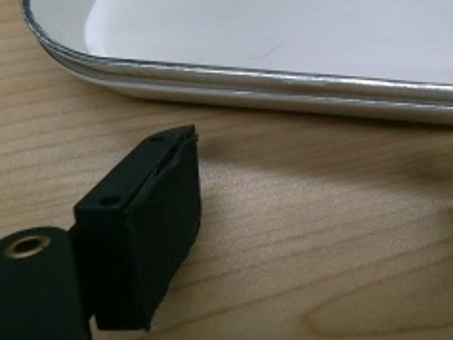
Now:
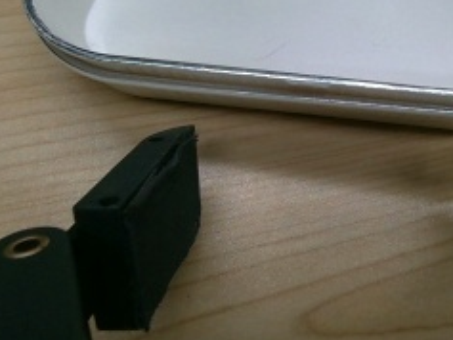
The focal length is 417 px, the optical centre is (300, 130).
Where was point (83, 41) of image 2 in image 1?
[82, 44]
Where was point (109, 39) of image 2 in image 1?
[109, 41]
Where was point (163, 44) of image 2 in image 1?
[162, 45]
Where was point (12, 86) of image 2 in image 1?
[15, 91]
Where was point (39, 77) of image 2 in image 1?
[41, 81]
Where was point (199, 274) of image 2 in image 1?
[200, 275]
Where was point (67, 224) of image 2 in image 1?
[69, 225]
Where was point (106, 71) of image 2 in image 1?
[103, 74]
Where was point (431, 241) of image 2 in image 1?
[434, 239]
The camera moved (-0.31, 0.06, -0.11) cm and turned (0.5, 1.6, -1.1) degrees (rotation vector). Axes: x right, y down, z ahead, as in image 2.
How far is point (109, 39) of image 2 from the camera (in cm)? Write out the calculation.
Same point in image 1: (109, 41)
Lens distortion: small
Corrected for the turn = (109, 41) rotated by (-0.5, -1.6, 1.1) degrees = (97, 40)
Disparity in x = 97 - 109 = -12 px
Pixels from centre = 97 - 300 = -203 px
Depth = (focal length * move right - pixels from centre * move ahead) / disparity = (417 * (-0.31) - (-203) * (-0.11)) / (-12) = (-129.27 - 22.33) / (-12) = -151.6 / (-12) = 12.6 cm
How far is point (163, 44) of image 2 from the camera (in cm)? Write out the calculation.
Same point in image 1: (162, 45)
Lens distortion: small
Corrected for the turn = (162, 45) rotated by (-0.5, -1.6, 1.1) degrees = (151, 45)
Disparity in x = 151 - 163 = -12 px
Pixels from centre = 151 - 300 = -149 px
Depth = (focal length * move right - pixels from centre * move ahead) / disparity = (417 * (-0.31) - (-149) * (-0.11)) / (-12) = (-129.27 - 16.39) / (-12) = -145.66 / (-12) = 12.1 cm
